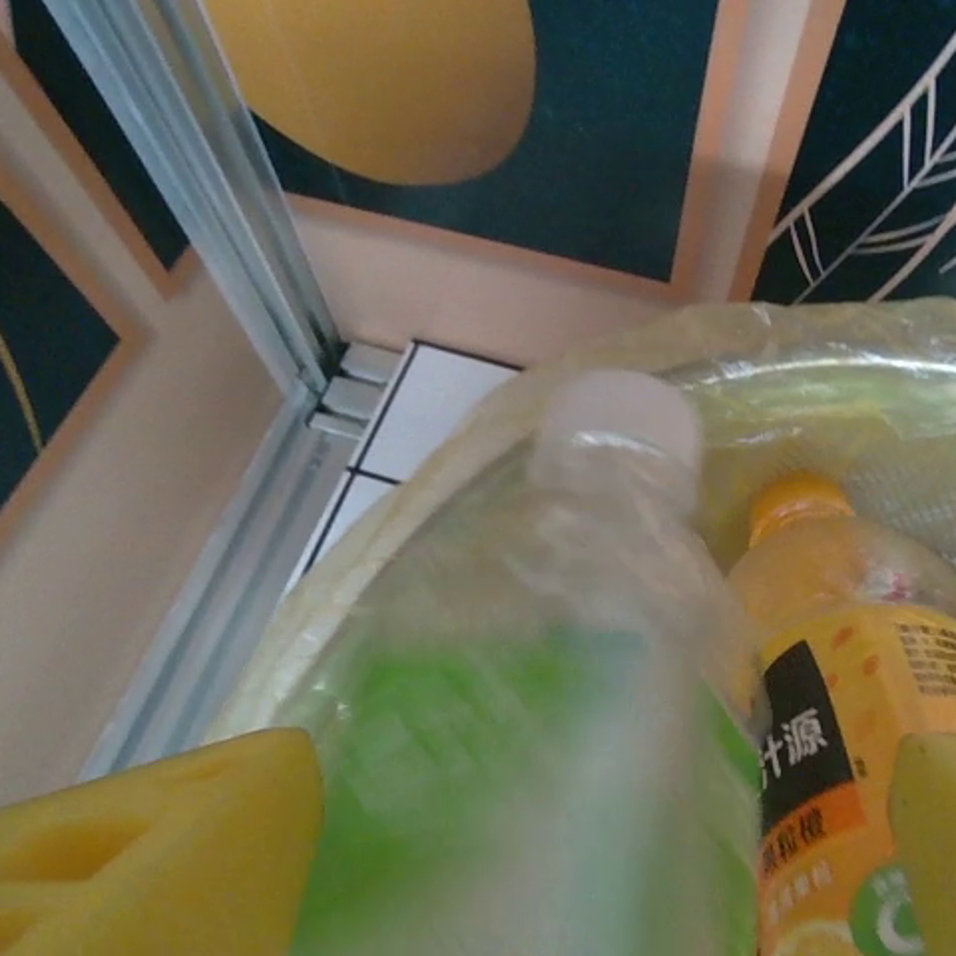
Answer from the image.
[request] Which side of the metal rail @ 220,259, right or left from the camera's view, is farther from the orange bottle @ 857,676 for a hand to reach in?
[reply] Left
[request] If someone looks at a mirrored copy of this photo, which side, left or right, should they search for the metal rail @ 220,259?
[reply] Right
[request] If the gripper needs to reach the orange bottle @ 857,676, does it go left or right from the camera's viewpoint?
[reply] Right
